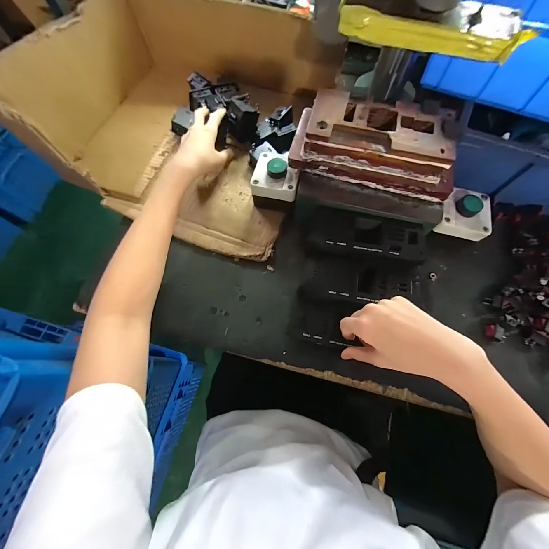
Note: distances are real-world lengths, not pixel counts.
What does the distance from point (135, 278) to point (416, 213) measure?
35.8cm

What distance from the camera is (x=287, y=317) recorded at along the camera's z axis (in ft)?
1.11

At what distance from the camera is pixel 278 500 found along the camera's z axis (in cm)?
21.2

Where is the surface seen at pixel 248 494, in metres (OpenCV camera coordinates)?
(-0.022, 0.190, 0.210)

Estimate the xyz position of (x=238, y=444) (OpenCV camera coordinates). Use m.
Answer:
(-0.055, 0.257, 0.368)

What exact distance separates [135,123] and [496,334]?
739 millimetres

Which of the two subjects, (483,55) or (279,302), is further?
(279,302)

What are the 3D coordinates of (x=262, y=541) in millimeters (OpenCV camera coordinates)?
(-9, 197, 180)

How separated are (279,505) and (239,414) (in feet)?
0.69

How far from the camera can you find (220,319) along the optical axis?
33.4 cm

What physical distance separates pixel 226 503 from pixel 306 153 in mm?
378

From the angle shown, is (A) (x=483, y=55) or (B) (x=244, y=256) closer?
(A) (x=483, y=55)

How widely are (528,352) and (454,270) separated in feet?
0.42

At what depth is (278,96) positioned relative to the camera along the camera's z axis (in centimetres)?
48.7

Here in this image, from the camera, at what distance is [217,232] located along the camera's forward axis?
1.236ft

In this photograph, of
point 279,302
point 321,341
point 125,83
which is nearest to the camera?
point 321,341

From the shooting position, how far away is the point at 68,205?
113.2cm

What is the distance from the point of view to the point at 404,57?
35.2cm

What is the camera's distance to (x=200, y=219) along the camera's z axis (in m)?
0.38

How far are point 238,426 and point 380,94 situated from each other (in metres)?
0.59

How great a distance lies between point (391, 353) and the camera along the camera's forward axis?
0.812ft

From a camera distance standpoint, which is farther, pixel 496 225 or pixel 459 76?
pixel 496 225

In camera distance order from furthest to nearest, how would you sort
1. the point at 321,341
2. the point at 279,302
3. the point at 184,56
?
the point at 184,56 > the point at 279,302 > the point at 321,341
